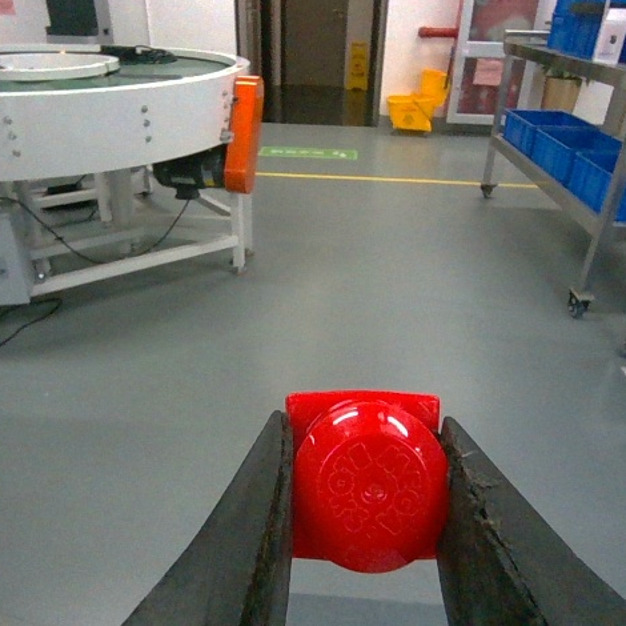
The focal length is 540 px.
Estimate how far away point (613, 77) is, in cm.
194.8
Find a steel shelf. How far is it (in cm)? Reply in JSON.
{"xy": [566, 188], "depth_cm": 236.4}
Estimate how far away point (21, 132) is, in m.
1.52
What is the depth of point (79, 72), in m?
2.03
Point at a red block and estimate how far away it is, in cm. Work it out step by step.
Location: (369, 486)
Opposite edges: (364, 390), (374, 573)
Size in pixels = sqrt((374 - 364)^2 + (573 - 390)^2) = 183 px
Physical size: about 3.0 cm
Distance = focal length * physical size / size in pixels = 540 * 3.0 / 183 = 8.9 cm
